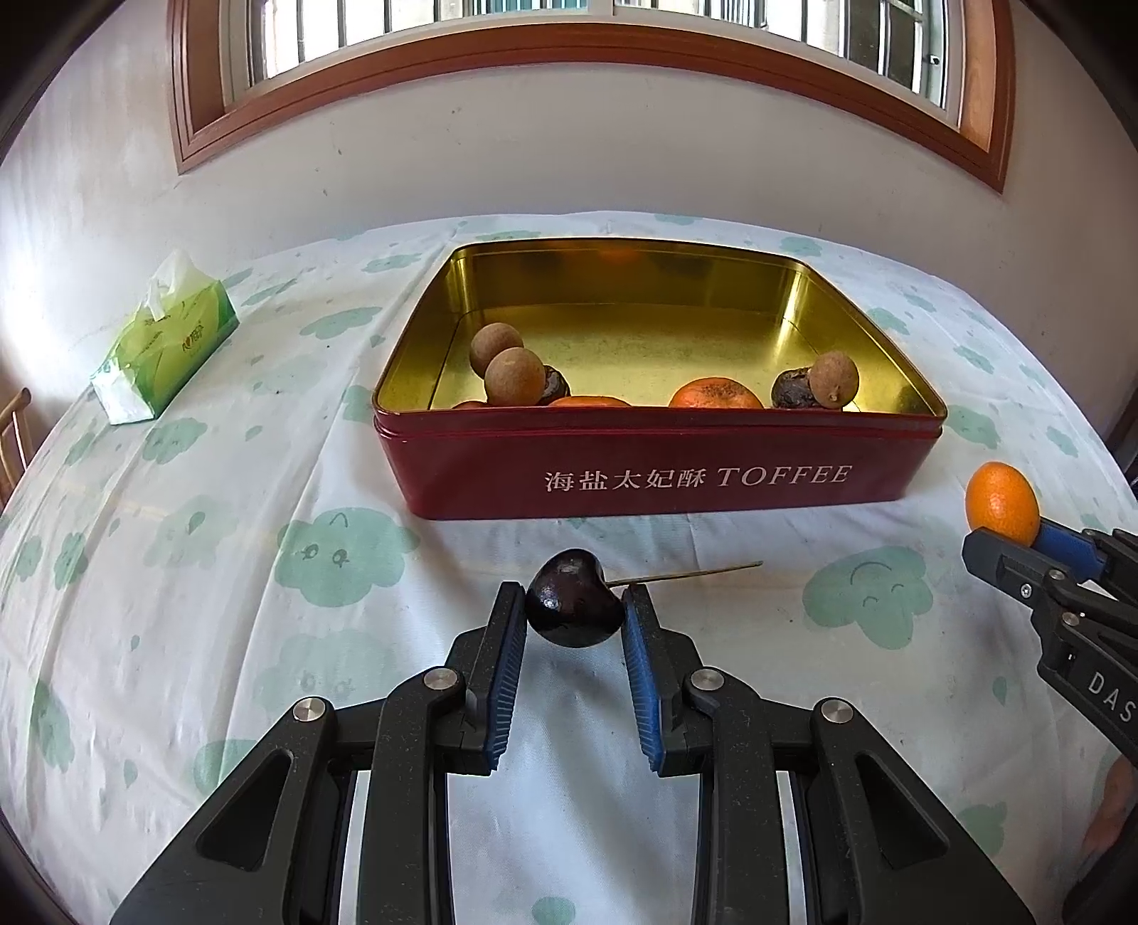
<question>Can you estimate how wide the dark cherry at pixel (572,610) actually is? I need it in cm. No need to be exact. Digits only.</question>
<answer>2</answer>
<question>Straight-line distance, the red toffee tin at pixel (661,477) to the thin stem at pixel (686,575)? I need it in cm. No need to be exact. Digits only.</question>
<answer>4</answer>
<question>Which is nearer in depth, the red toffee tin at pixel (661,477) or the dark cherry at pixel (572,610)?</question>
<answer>dark cherry</answer>
